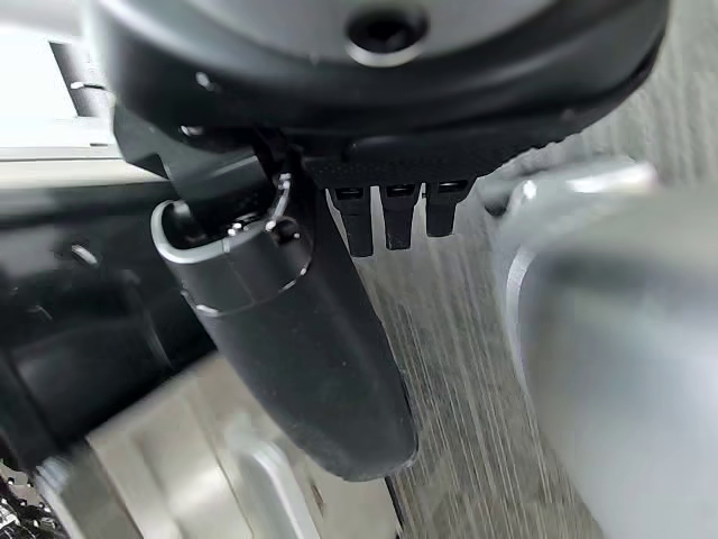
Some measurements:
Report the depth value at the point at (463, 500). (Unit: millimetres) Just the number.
819
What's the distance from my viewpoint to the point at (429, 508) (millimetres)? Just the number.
866
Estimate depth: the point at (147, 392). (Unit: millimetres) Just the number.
220
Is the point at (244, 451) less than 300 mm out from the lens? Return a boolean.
true
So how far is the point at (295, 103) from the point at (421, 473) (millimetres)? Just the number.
958
